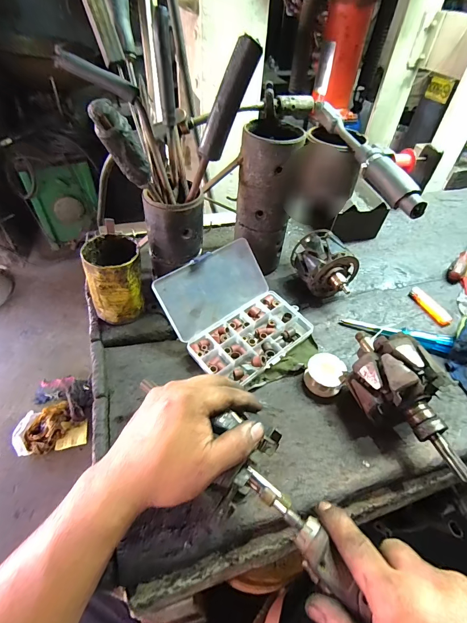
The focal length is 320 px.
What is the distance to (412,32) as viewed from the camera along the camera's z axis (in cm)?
94.8

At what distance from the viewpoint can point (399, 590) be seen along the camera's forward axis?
208 mm

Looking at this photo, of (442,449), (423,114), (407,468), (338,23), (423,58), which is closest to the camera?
(442,449)

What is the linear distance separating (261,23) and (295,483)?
29.67 inches

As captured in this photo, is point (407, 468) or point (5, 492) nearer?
point (407, 468)

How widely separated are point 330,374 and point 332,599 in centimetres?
24.3

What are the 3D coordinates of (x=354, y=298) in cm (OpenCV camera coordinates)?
(21.5, -2.3, 57.5)

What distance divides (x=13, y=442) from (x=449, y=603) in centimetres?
133.0

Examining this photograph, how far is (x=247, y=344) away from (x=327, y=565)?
0.267m

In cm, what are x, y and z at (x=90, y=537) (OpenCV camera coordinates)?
(-11.0, 17.3, 24.9)

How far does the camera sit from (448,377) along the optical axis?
480 mm

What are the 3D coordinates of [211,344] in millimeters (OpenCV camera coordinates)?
(-32, 47, 470)

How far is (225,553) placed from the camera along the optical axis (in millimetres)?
338

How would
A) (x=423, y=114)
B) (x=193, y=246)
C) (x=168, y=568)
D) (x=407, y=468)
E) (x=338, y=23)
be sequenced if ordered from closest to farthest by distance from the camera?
(x=168, y=568), (x=407, y=468), (x=193, y=246), (x=338, y=23), (x=423, y=114)

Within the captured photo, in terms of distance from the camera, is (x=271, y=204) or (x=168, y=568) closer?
(x=168, y=568)

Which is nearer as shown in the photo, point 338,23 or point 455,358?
point 455,358

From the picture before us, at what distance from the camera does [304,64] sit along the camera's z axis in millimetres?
792

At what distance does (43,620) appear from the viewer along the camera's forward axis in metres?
0.239

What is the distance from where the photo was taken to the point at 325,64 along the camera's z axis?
80.7cm

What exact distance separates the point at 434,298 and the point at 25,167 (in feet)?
5.690

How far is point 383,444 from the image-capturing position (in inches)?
16.03

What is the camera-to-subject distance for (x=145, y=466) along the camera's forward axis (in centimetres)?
26.5

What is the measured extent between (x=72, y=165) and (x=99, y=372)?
1.739 metres
